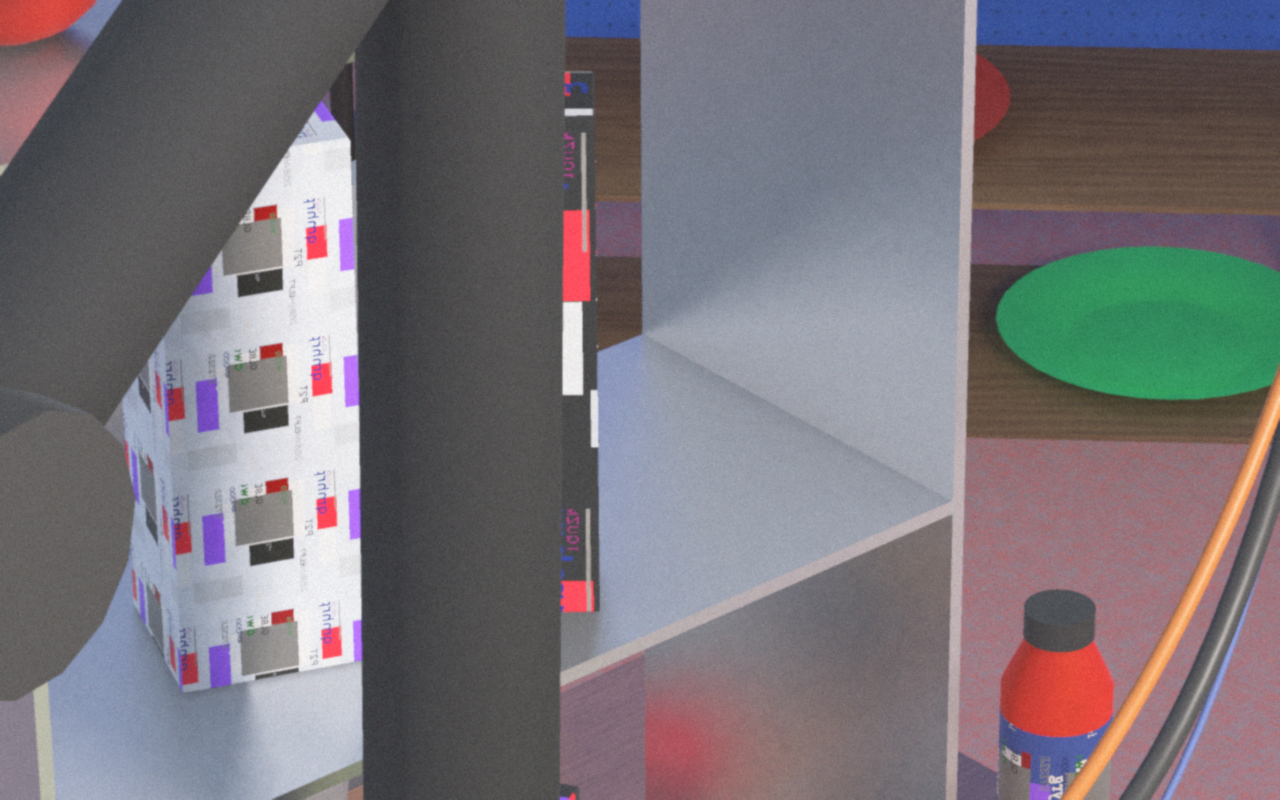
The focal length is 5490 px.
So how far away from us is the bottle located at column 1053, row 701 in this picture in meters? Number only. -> 2.28
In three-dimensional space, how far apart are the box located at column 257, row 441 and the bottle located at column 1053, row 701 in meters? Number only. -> 0.50
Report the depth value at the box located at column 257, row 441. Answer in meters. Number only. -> 1.90
